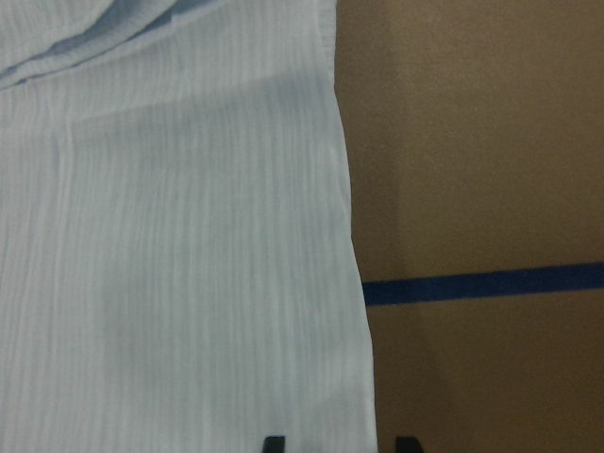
<question>is the surface at (86, 345) closer than 0.1 meters to the camera
Write 1 for yes and 0 for no.</question>
<answer>0</answer>
<question>Need depth of the surface at (200, 143) from the camera.</question>
<answer>0.19 meters, roughly.</answer>
<question>What is the distance between the surface at (564, 224) and the surface at (246, 425), measured point to point?</question>
<answer>The distance is about 0.15 meters.</answer>
<question>In this picture, how far from the camera is the surface at (325, 227)?</question>
<answer>Its depth is about 0.18 meters.</answer>
<question>How far is the surface at (325, 227) away from the surface at (356, 430)?</question>
<answer>About 0.08 meters apart.</answer>
<question>Looking at this photo, what's the depth of the surface at (564, 224)?</question>
<answer>That's 0.17 meters.</answer>
<question>What's the z-distance of the surface at (246, 425) from the camera?</question>
<answer>Maybe 0.17 meters.</answer>
